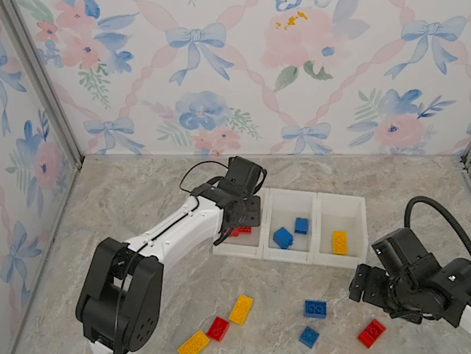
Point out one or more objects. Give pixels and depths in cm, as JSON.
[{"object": "yellow curved lego brick", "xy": [341, 240], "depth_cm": 102.7}, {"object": "blue flat lego brick", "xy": [313, 309], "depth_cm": 91.4}, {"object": "yellow lego brick", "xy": [241, 310], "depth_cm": 91.1}, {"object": "white middle plastic bin", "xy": [291, 216], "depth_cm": 108.8}, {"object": "yellow lego brick", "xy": [188, 350], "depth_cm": 85.6}, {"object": "small blue lego cube", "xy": [309, 337], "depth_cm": 87.3}]
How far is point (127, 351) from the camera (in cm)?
53.6
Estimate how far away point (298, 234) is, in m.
1.06
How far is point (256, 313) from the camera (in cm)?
92.6
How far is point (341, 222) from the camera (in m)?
1.11
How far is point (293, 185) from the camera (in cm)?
117.0
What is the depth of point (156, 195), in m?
1.14
